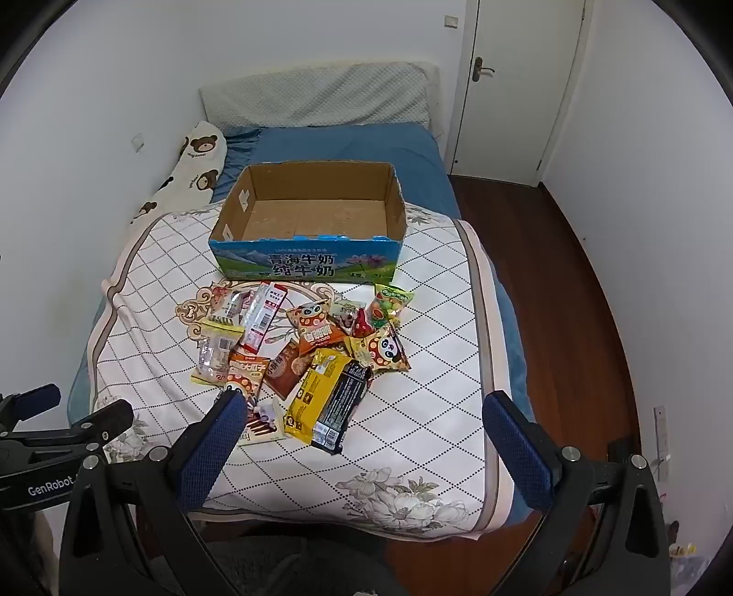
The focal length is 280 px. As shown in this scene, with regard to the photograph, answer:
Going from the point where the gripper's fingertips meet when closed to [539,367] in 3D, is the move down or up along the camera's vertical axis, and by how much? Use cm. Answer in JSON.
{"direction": "down", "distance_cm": 25.4}

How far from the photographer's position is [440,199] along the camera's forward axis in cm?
113.9

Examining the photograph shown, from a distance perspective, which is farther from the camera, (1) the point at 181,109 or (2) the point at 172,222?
(1) the point at 181,109

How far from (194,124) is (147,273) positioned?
4.745 ft

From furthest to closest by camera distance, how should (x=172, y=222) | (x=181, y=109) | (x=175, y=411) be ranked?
(x=181, y=109), (x=172, y=222), (x=175, y=411)

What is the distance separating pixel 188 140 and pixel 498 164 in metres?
2.09

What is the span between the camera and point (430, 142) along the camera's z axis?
4.467 feet

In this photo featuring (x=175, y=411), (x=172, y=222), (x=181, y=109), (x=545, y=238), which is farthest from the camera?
(x=545, y=238)

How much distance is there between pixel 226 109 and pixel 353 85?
826mm

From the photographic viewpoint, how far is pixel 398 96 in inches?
51.08

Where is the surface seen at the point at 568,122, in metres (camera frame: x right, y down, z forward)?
(1.399, -1.298, 1.236)

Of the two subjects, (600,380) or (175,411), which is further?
(600,380)

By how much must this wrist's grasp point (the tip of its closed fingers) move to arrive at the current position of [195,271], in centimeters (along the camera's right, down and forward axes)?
(-39.0, -12.6, 43.2)

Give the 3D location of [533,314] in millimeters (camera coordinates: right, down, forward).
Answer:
(924, 23, 1363)

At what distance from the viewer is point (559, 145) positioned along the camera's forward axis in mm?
1426

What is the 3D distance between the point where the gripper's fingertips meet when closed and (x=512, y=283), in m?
1.58

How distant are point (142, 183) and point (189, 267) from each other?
105.5cm

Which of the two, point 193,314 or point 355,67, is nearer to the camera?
point 193,314

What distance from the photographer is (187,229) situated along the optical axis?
2.057ft

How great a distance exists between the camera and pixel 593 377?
1.18 metres

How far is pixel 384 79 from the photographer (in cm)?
121.2

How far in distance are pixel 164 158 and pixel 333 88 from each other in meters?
1.06

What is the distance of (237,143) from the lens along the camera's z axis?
54.50 inches

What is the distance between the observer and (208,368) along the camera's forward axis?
18.63 inches

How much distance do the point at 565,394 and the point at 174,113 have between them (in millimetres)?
2702

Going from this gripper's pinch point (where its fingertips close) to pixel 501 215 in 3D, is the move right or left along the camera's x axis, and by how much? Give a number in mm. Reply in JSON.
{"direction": "right", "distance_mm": 928}

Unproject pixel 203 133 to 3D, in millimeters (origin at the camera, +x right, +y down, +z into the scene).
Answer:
(-964, -1050, 1226)
